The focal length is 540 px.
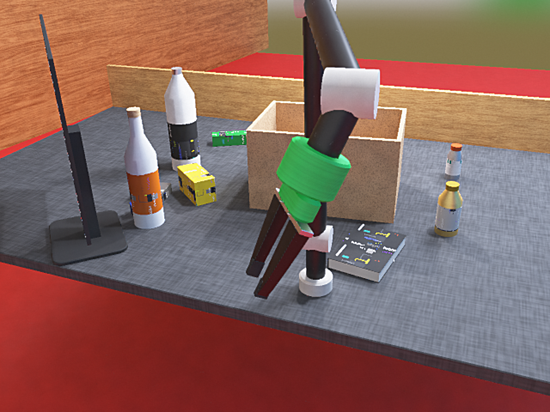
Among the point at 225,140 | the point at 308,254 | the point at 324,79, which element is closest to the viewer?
the point at 324,79

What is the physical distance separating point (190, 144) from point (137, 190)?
0.369 m

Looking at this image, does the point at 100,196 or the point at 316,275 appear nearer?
the point at 316,275

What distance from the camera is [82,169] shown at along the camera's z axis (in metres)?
1.230

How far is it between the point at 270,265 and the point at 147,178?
2.468ft

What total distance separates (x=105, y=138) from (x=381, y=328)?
52.70 inches

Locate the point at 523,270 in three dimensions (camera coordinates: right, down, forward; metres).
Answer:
(0.538, 0.140, 1.169)

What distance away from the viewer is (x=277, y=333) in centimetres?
193.9

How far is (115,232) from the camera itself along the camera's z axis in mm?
1334

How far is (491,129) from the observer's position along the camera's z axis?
1798mm

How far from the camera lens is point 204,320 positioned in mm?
2011

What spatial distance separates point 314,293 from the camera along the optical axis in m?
1.093

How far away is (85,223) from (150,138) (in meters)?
0.983

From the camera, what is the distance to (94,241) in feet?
4.252

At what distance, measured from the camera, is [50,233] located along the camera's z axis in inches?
52.67

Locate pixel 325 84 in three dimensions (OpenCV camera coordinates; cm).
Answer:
(5.3, -12.9, 57.4)

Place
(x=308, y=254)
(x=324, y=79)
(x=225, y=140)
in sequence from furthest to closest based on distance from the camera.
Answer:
(x=225, y=140) → (x=308, y=254) → (x=324, y=79)

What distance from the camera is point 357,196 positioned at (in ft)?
4.454

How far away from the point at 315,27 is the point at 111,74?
68.71 inches

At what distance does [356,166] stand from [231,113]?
0.936 m

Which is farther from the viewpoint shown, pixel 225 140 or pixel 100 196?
pixel 225 140

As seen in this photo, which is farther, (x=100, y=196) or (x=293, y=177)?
(x=100, y=196)

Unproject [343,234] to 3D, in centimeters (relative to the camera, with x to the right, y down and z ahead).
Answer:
(16.7, 7.0, 132.0)
